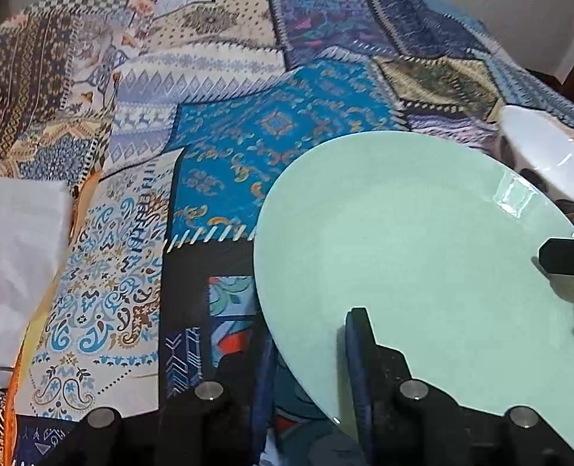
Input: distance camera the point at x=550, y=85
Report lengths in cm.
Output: 181.1 cm
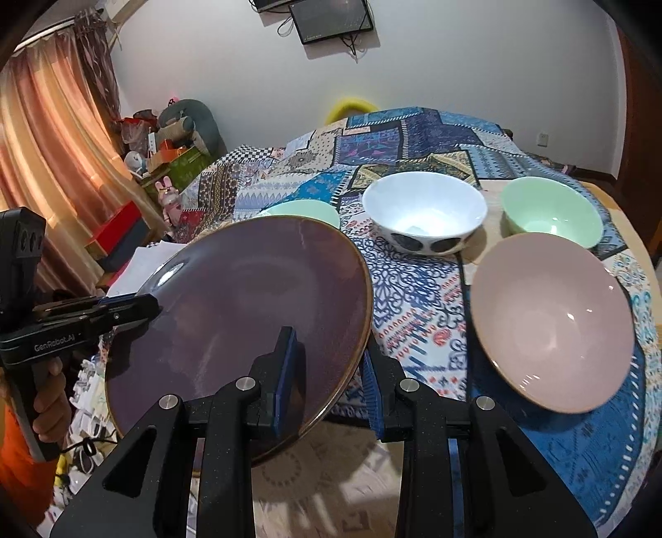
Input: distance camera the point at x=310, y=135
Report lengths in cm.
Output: 81.3 cm
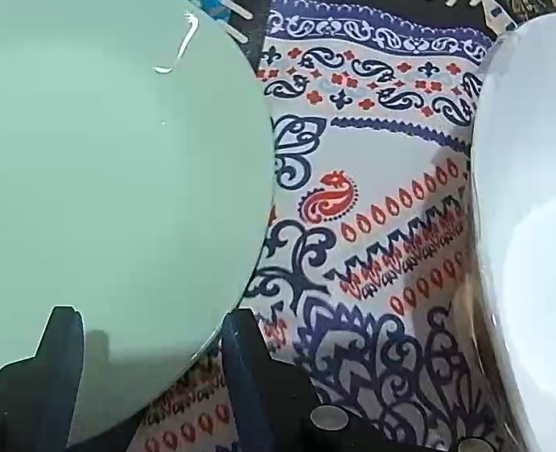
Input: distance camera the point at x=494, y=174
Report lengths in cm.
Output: 9.8 cm
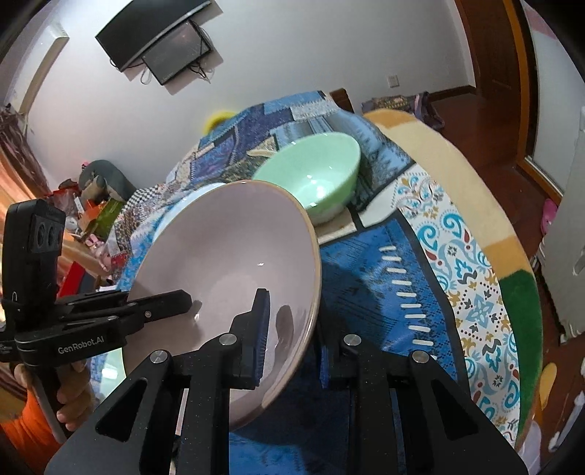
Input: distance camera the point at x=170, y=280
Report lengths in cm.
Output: 17.1 cm
